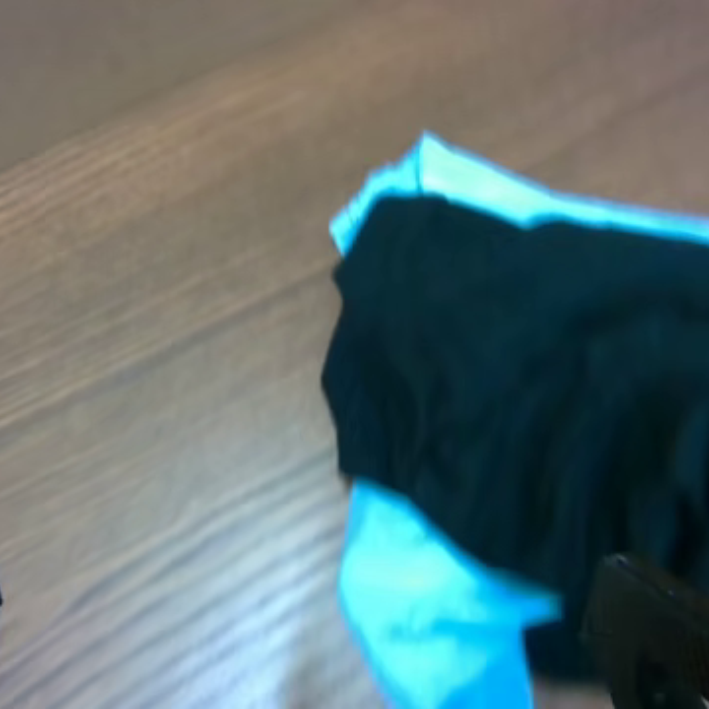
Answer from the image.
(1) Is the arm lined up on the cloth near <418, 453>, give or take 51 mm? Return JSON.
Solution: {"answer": false}
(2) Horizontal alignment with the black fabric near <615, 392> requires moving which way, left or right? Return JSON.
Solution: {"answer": "right"}
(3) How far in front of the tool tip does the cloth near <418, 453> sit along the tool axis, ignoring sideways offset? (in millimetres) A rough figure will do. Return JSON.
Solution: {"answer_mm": 131}
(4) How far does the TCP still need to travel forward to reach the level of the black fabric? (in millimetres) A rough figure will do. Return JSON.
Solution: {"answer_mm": 121}
